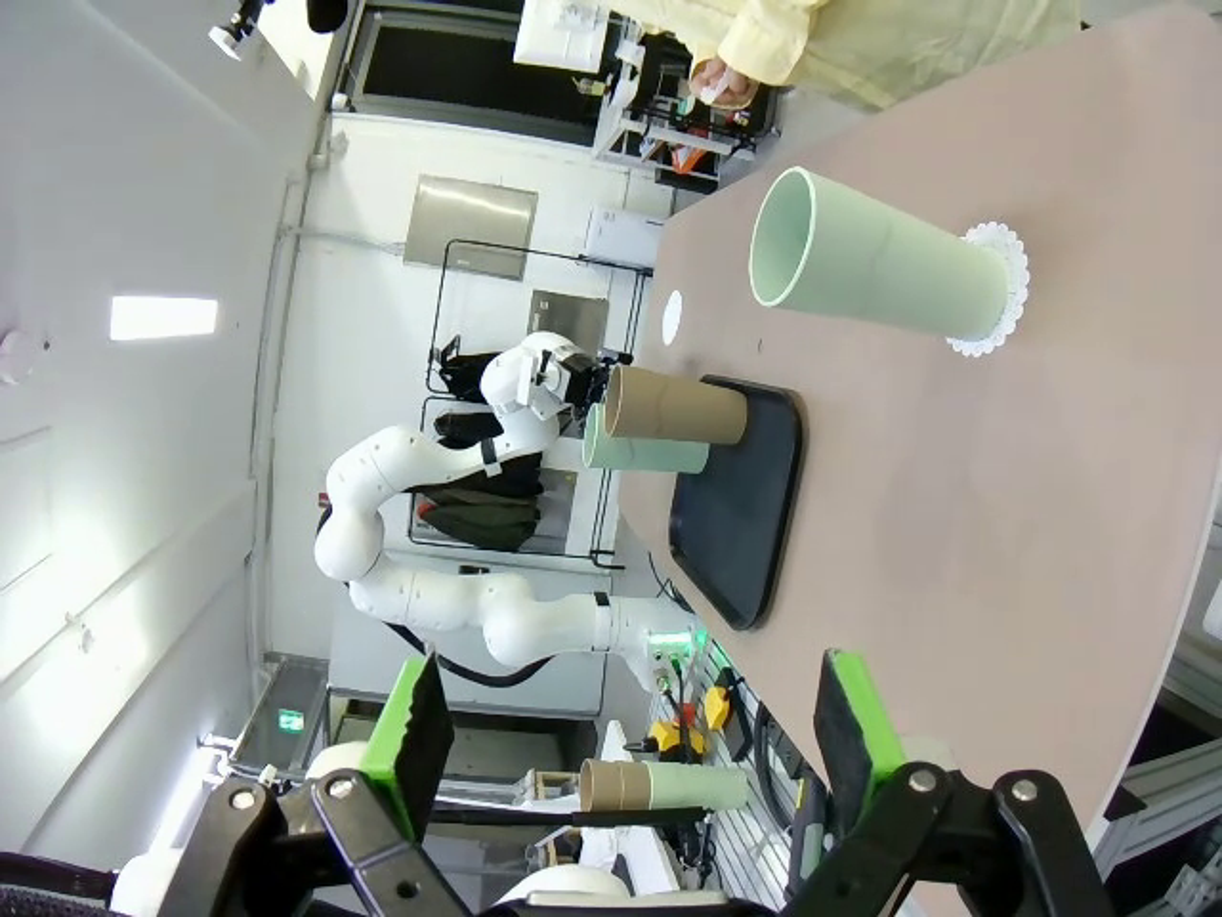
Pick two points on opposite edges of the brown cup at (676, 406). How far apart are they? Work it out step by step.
Physical size ≈ 7.0 cm
Endpoints: (674, 439), (679, 378)
Size in the image = sqrt((679 - 674)^2 + (439 - 378)^2) = 61 px
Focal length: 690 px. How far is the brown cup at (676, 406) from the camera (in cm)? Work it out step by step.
Distance from the camera = focal length * physical size / size in the image = 690 * 7.0 / 61 = 79.2 cm
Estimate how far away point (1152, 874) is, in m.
0.560
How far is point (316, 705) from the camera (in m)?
4.519
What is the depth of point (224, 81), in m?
2.415
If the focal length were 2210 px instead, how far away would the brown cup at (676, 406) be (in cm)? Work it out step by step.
Distance from the camera = focal length * physical size / size in the image = 2210 * 7.0 / 61 = 253.6 cm
